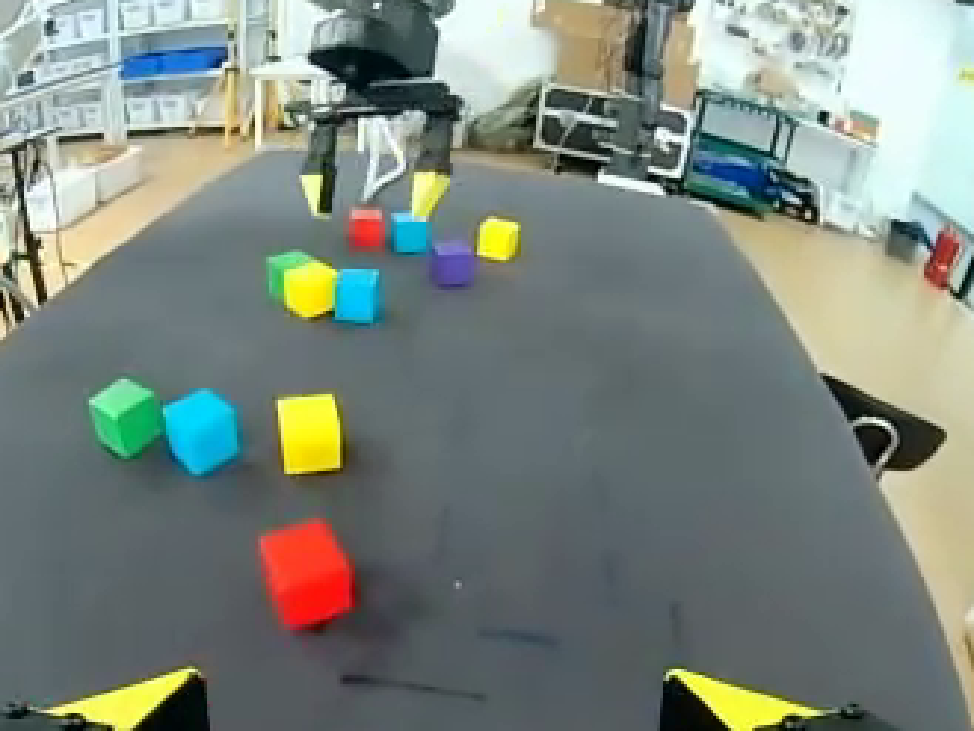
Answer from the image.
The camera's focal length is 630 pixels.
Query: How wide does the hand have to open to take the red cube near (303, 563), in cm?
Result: 3.4 centimetres
